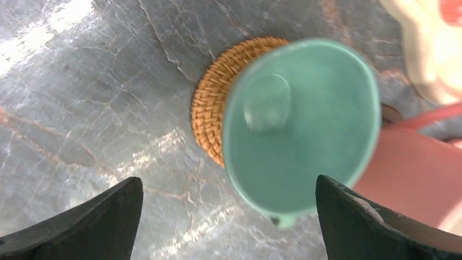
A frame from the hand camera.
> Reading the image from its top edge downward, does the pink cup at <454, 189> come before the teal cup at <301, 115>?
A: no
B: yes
A
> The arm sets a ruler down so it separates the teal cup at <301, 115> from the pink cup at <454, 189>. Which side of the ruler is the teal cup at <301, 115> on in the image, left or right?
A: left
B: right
A
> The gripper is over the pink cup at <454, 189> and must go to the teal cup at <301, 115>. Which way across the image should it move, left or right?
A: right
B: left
B
